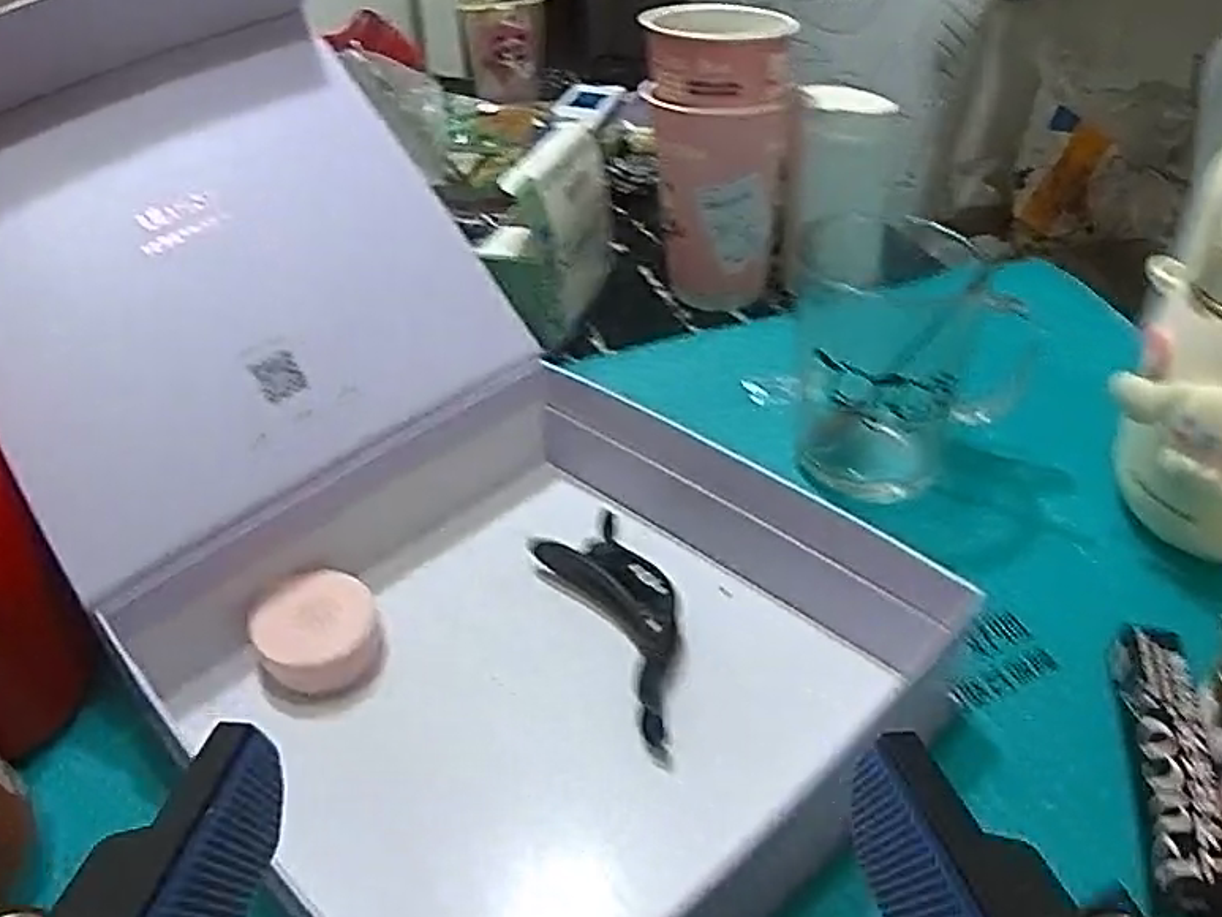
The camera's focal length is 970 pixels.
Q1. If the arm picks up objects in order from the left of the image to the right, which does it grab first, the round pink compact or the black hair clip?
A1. The round pink compact.

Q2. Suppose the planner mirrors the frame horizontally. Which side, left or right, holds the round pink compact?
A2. Right.

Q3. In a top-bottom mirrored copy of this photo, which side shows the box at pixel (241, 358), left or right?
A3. Left.

